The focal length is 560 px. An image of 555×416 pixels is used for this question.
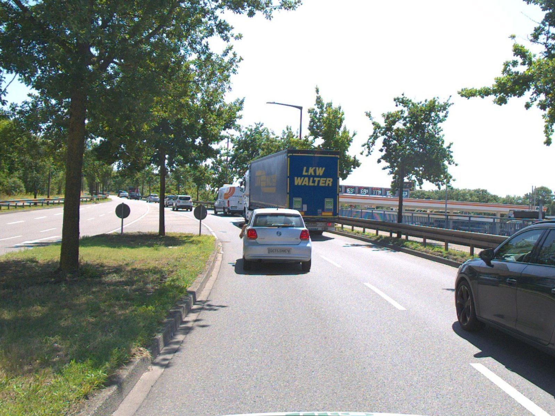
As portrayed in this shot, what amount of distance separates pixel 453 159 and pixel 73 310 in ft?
60.4

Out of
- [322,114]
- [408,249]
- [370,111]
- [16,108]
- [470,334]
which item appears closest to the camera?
[470,334]

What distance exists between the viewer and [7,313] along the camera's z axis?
281 inches

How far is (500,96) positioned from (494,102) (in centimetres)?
19

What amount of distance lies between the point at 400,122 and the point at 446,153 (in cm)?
273

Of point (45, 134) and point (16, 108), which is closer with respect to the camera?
point (16, 108)

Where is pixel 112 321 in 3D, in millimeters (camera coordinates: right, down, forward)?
(-1929, 1267, 6638)

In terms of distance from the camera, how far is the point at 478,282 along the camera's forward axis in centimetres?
690

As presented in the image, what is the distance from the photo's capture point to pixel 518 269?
6.04 meters

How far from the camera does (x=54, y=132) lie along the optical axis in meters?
13.4

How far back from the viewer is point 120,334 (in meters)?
5.89

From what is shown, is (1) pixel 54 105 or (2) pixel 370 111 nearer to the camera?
(1) pixel 54 105

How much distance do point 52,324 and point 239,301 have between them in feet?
10.8

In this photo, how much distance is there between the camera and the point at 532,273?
5.64 meters

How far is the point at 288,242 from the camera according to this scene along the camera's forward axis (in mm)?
13013

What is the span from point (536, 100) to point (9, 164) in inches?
2032

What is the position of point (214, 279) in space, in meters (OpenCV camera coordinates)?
(-1.31, 1.42, 11.68)

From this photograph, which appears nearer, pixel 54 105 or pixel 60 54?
pixel 60 54

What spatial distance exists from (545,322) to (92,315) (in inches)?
200

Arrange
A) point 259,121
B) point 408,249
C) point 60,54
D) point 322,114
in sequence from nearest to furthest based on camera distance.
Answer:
point 60,54, point 408,249, point 322,114, point 259,121

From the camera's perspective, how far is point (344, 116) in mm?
35592

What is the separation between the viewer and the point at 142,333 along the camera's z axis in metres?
5.89

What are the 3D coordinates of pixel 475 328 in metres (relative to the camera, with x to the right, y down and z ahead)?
(2.52, 1.46, 7.05)
